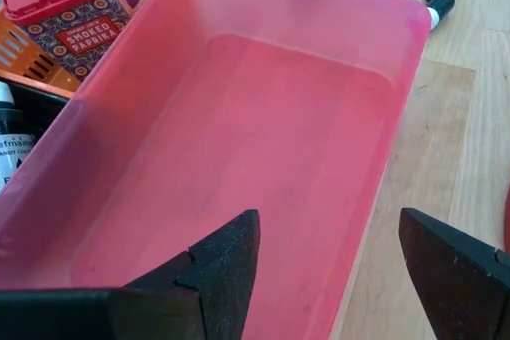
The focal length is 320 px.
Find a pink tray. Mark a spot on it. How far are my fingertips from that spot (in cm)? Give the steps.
Where the fingertips would meet: pixel (327, 220), depth ≈ 11.0 cm
Pink tray: pixel (229, 116), depth ≈ 25.6 cm
Ahead = object depth − fingertip depth = 25.6 − 11.0 = 14.6 cm
Right of the fingertips ≈ -6.4 cm
Down from the fingertips ≈ -5.6 cm
Distance = √(ahead² + right² + down²) = √(14.6² + (-6.4)² + (-5.6)²) = 16.9 cm
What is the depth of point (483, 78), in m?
0.254
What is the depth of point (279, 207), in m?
0.226
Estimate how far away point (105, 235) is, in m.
0.225
